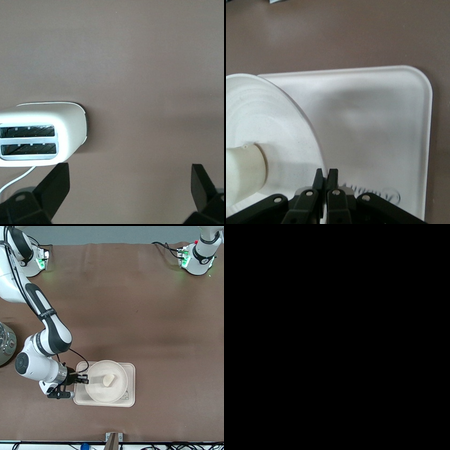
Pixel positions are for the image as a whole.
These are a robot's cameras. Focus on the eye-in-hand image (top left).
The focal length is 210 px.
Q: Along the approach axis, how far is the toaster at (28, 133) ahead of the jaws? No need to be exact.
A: 33 cm
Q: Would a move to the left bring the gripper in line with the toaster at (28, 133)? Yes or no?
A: Yes
